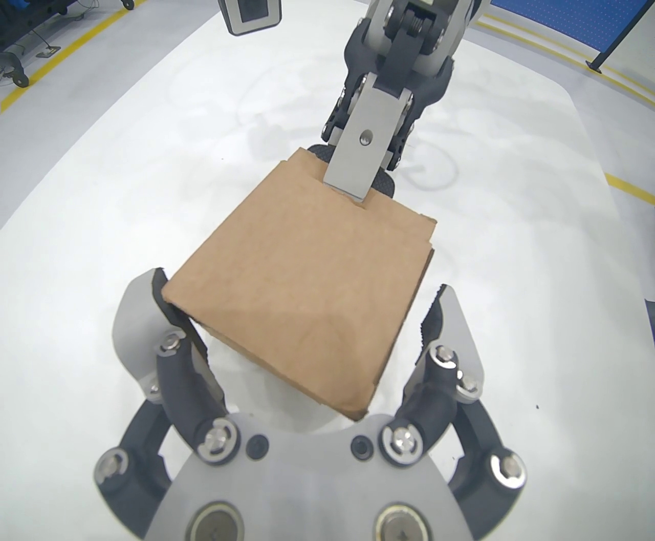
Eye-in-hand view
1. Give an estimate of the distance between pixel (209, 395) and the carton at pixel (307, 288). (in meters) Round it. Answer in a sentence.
The vector from pixel (209, 395) to the carton at pixel (307, 288) has a length of 0.05 m.
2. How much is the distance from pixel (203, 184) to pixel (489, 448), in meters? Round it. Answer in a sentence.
The distance from pixel (203, 184) to pixel (489, 448) is 0.24 m.
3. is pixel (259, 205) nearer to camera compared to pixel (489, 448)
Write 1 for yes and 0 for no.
0
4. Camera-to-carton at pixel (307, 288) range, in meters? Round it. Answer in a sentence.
The carton at pixel (307, 288) lies at roughly 0.10 m from the camera.
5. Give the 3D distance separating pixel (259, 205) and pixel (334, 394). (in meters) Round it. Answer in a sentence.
Measured in 3D, the distance from pixel (259, 205) to pixel (334, 394) is 0.08 m.
